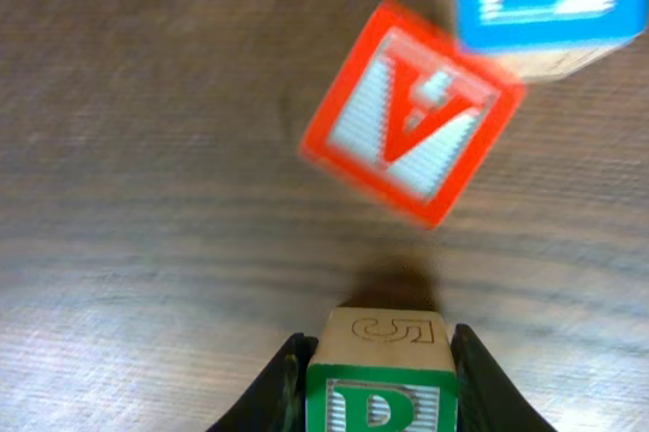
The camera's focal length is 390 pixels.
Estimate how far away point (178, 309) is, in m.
0.11
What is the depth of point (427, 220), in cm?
7.5
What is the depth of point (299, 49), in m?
0.10
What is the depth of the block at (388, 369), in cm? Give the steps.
Real span ≈ 2.9 cm
Edge pixels: (308, 369), (454, 369)
Span in the image = 454 − 308 = 146 px
Distance from the camera = focal length × real span ÷ span in the image = 390 × 2.9 ÷ 146 = 7.7 cm
